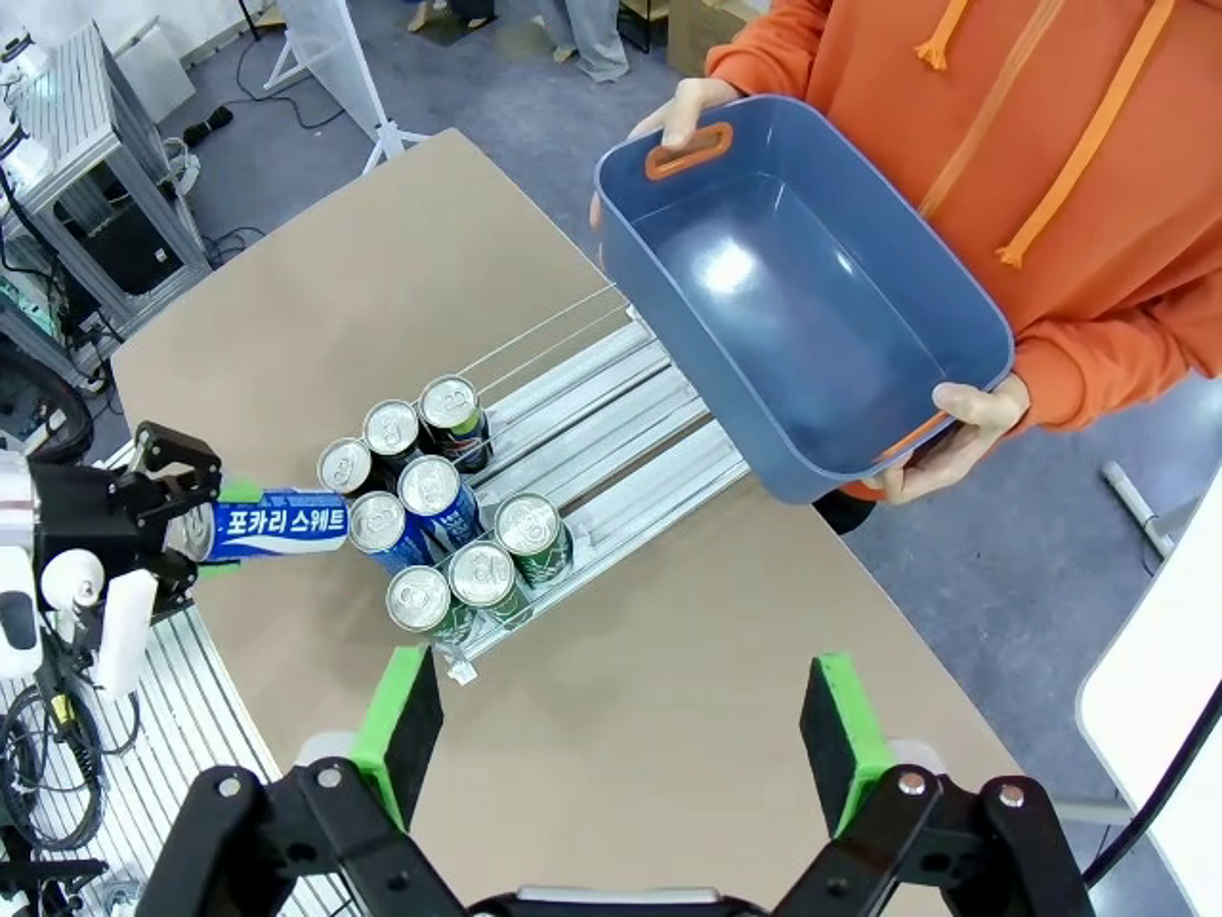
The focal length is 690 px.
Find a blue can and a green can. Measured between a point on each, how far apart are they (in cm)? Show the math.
Blue can: at (434, 495), depth ≈ 54.1 cm
Green can: at (422, 602), depth ≈ 51.0 cm
Gap across the image ≈ 8.2 cm
Depth gap = 54.1 - 51.0 = 3.1 cm
Distance = sqrt(gap across the image^2 + depth gap^2) = sqrt(8.2^2 + 3.1^2) = 8.8 cm
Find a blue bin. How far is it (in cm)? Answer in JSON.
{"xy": [812, 306], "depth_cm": 53.5}
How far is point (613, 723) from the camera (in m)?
0.61
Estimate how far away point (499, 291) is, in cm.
77.8
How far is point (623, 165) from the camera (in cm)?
49.9
